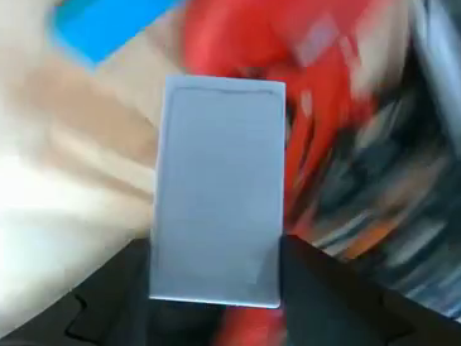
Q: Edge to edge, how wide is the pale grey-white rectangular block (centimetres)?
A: 3.3
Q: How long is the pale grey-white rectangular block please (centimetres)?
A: 5.9
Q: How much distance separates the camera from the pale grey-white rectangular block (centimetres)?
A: 10.6
